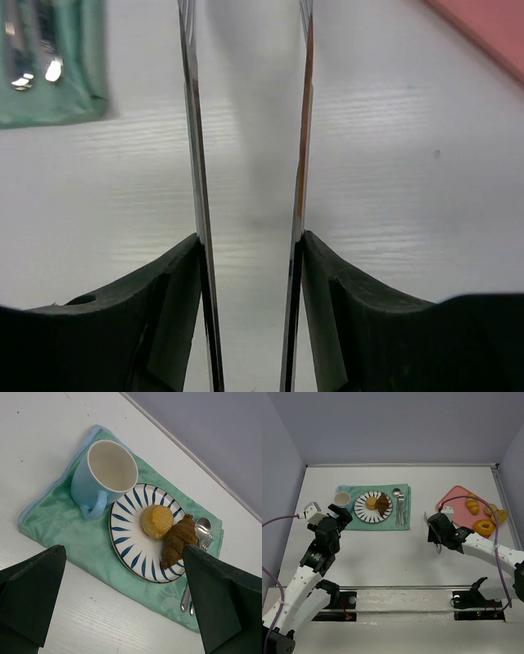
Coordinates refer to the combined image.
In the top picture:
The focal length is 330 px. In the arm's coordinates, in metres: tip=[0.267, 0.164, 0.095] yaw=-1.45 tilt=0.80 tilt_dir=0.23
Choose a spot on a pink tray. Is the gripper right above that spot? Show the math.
Pink tray: at (490, 33)
Going straight down, the gripper lands at: (267, 219)
Error right in the picture: about 0.132 m
Error up in the picture: about 0.111 m
Picture right, in the arm's axes = (cos(yaw), sin(yaw)) = (cos(-1.45), sin(-1.45)) = (0.121, -0.993)
Picture up, in the arm's axes = (-sin(yaw), cos(yaw)) = (0.993, 0.121)
Move = error right * picture right + error up * picture up = 0.132 * (0.121, -0.993) + 0.111 * (0.993, 0.121) = (0.126, -0.118) m
Goal = tip + move = (0.267, 0.164) + (0.126, -0.118) = (0.393, 0.046) m
Length of the move = sqrt(0.126^2 + (-0.118)^2) = 0.173 m
Lined up (within 0.02 m)? 0.173 >= 0.02, so no
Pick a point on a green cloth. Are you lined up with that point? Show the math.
Green cloth: at (49, 90)
Going straight down, the gripper lands at: (267, 219)
Error right in the picture: about -0.144 m
Error up in the picture: about 0.088 m
Picture right, in the arm's axes = (cos(yaw), sin(yaw)) = (cos(-1.45), sin(-1.45)) = (0.121, -0.993)
Picture up, in the arm's axes = (-sin(yaw), cos(yaw)) = (0.993, 0.121)
Move = error right * picture right + error up * picture up = -0.144 * (0.121, -0.993) + 0.088 * (0.993, 0.121) = (0.070, 0.154) m
Goal = tip + move = (0.267, 0.164) + (0.070, 0.154) = (0.337, 0.318) m
Length of the move = sqrt(0.070^2 + 0.154^2) = 0.169 m
Lined up (within 0.02 m)? 0.169 >= 0.02, so no
